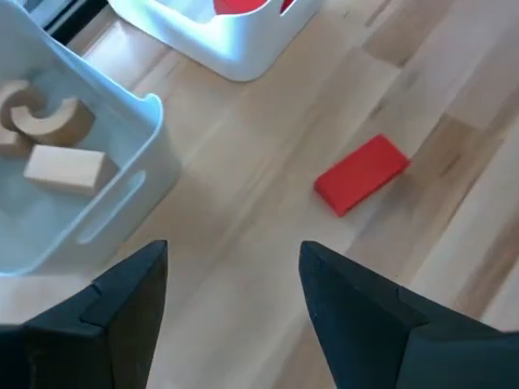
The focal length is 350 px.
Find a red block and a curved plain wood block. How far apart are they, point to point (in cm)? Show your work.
Red block: at (358, 176), depth ~ 24.6 cm
Curved plain wood block: at (60, 130), depth ~ 28.3 cm
Offset in the image plane ~ 22.9 cm
Depth offset = 28.3 - 24.6 = 3.7 cm
Distance = sqrt(offset in the image plane**2 + depth offset**2) = sqrt(22.9**2 + 3.7**2) = 23.2 cm
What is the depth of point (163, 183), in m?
0.263
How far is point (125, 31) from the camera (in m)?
0.342
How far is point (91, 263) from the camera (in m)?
0.249
